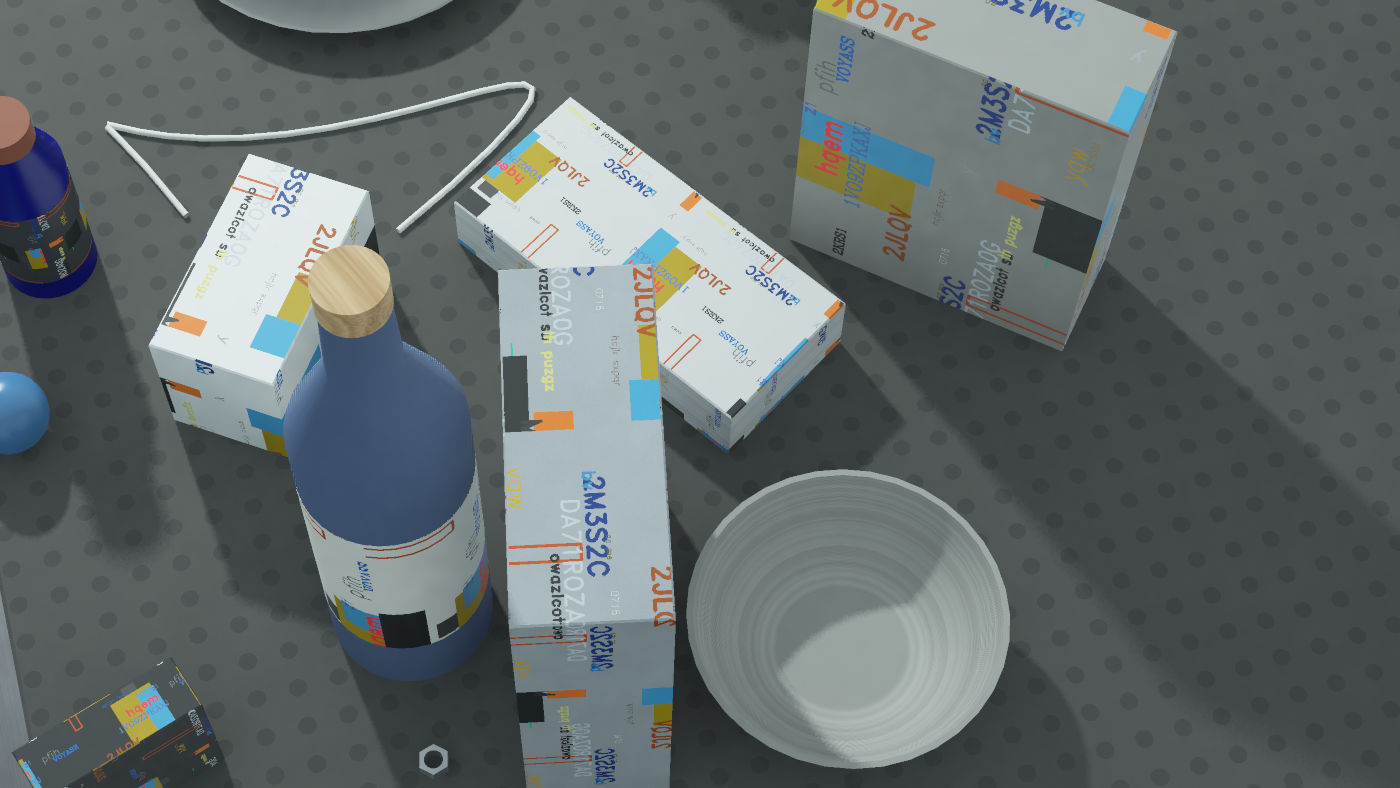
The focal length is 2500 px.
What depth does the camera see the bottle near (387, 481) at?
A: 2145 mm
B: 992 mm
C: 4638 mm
B
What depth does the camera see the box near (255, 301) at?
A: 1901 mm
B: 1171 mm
B
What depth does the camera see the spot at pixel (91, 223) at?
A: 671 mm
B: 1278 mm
B
